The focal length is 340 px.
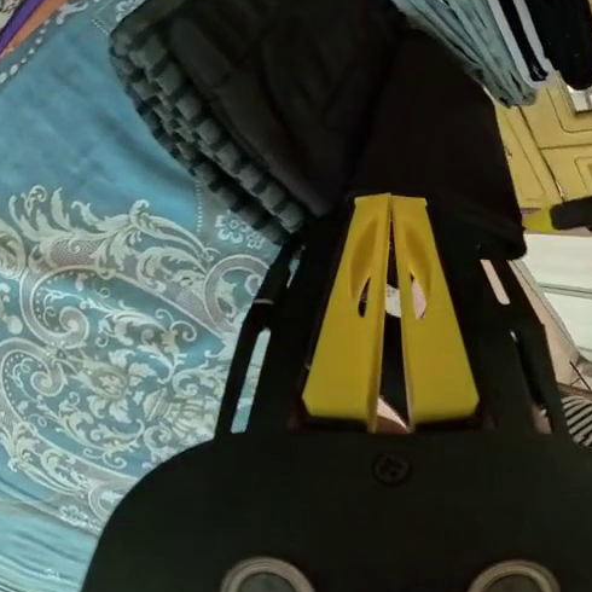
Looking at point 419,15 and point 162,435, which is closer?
point 419,15

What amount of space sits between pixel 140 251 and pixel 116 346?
0.523 feet

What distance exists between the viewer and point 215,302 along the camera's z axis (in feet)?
1.864

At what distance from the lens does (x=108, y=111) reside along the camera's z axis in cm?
41.6

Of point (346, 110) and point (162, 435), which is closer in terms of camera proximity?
point (346, 110)

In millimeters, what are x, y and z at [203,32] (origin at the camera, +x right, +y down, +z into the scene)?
(-126, -283, 308)

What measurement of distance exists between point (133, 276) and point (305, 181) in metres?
0.302

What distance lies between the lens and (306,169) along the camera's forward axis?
42.4 cm

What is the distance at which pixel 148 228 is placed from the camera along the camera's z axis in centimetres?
49.9

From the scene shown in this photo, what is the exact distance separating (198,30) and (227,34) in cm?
3.6

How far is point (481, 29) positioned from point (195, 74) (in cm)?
46.8

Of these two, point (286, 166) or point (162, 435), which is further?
point (162, 435)

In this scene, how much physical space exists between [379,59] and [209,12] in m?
0.276

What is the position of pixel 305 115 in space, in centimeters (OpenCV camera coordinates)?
(0.3, -23.1, 40.1)

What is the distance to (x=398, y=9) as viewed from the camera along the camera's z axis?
0.428 m

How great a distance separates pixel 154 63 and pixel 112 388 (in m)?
0.493

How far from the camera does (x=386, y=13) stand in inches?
16.47

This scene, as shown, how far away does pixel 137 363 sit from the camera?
0.555 meters

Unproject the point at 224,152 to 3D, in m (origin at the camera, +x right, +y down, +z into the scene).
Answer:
(-0.095, -0.170, 0.397)

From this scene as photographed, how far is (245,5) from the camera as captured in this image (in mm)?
319

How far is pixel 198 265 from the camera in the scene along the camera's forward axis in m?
0.543
